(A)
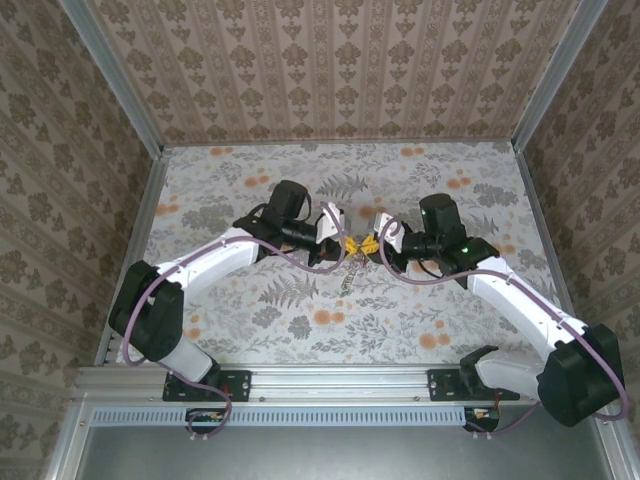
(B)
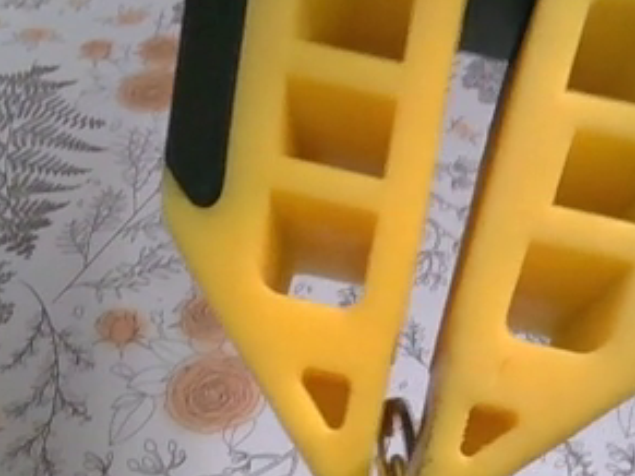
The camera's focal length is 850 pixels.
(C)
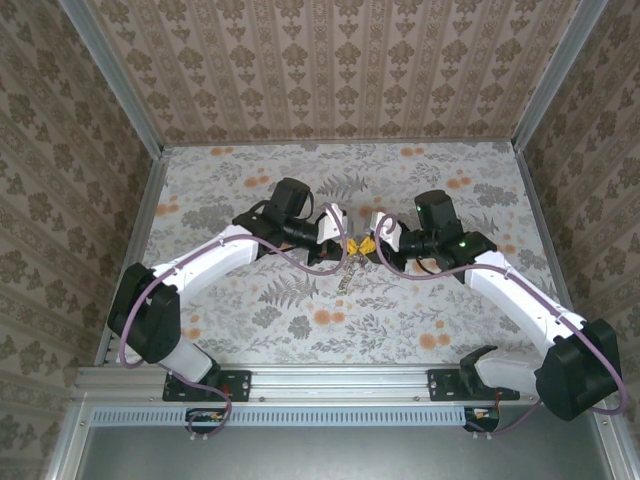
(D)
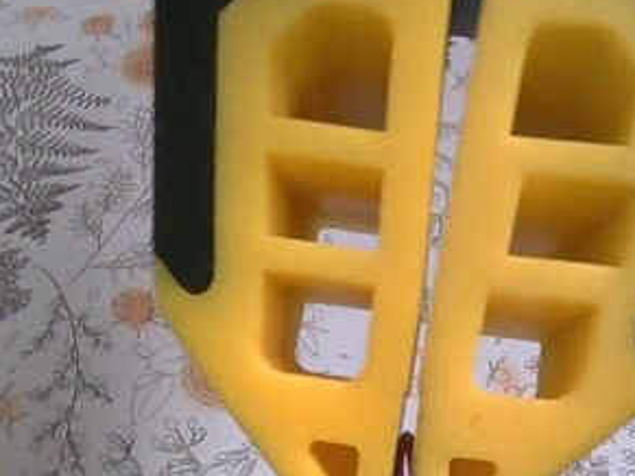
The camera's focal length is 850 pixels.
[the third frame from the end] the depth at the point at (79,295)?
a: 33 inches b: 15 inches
b
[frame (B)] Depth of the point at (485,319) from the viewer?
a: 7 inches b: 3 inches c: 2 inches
b
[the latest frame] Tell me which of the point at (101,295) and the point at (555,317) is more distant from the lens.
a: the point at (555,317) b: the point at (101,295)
b
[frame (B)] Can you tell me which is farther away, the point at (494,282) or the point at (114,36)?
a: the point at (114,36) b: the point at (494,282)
a
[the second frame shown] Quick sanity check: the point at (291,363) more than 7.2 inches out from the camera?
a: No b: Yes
a
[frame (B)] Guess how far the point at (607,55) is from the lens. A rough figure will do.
3 inches
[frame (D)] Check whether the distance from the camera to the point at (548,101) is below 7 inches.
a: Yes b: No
a
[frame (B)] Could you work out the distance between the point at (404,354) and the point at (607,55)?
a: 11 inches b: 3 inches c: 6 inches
a
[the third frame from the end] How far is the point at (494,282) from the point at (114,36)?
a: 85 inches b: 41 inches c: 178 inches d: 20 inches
d
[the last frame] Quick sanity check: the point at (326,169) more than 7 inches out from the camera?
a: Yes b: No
b
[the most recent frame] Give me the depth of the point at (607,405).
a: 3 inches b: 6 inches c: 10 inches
a
